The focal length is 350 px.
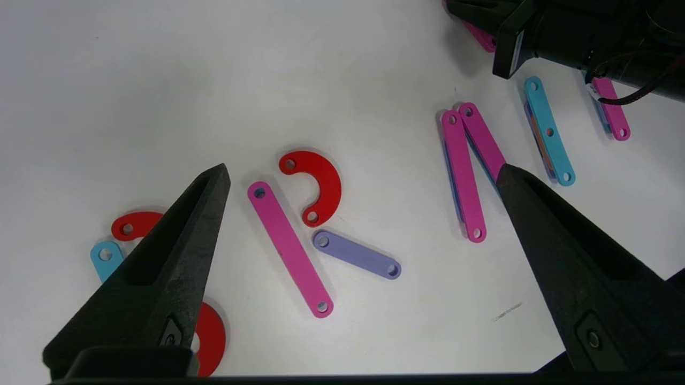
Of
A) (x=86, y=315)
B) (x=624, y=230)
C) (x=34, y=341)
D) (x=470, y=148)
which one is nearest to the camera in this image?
(x=86, y=315)

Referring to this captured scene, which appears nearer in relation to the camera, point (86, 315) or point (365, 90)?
point (86, 315)

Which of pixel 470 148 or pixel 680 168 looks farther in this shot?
pixel 680 168

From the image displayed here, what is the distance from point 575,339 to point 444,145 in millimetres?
269

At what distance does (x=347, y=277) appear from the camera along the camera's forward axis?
1.033ft

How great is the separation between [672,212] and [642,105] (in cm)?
13.1

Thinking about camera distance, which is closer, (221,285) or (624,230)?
(221,285)

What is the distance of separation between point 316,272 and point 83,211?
0.191 m

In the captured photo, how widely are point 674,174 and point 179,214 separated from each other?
0.535m

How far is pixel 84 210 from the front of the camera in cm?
26.9

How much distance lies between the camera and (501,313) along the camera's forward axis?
0.350 metres

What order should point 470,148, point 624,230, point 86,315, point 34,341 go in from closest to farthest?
point 86,315 < point 34,341 < point 470,148 < point 624,230

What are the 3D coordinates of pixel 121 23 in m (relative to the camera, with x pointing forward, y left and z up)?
(0.278, 0.177, 0.136)

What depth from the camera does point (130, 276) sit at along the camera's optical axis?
78 mm

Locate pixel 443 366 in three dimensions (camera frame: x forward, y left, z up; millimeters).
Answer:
(335, -102, -172)

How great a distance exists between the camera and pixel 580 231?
90 millimetres

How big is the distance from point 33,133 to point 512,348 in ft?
1.546

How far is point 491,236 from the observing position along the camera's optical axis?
13.73 inches

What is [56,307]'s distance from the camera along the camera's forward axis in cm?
26.4

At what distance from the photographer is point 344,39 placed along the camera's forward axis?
318 millimetres

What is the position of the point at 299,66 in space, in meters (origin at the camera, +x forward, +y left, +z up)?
(0.308, 0.035, 0.110)

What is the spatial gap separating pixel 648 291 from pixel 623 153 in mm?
412

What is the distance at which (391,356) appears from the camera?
323 millimetres
